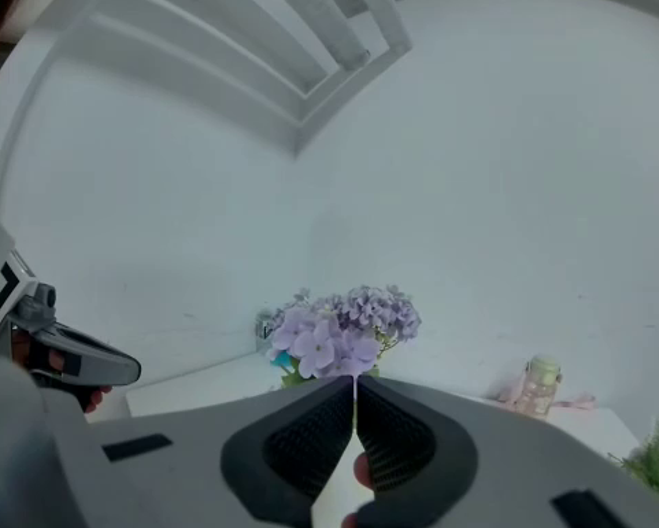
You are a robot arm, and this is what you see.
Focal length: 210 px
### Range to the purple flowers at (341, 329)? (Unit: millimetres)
I'd say 154 mm.

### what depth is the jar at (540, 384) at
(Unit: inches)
9.8 in from the camera.

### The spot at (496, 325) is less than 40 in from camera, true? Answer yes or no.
Yes.

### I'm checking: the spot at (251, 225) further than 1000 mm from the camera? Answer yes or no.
No.

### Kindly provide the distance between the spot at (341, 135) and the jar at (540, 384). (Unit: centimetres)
Close to 97.3 cm.

